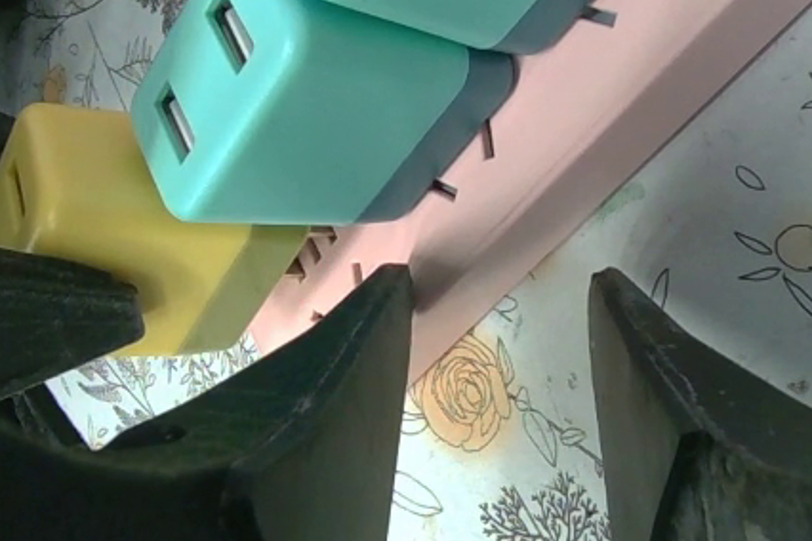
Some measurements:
Would the yellow plug cube at <73, 206> need to move right or left in this photo to end up aligned with the gripper?
1) right
2) left
1) right
Which horizontal direction in the frame leads the yellow plug cube at <73, 206> to the teal plug at <309, 109>?
1) right
2) left
1) right
In the image, to move the teal plug at <309, 109> to the yellow plug cube at <73, 206>, is the direction down or up?
1) up
2) down
2) down
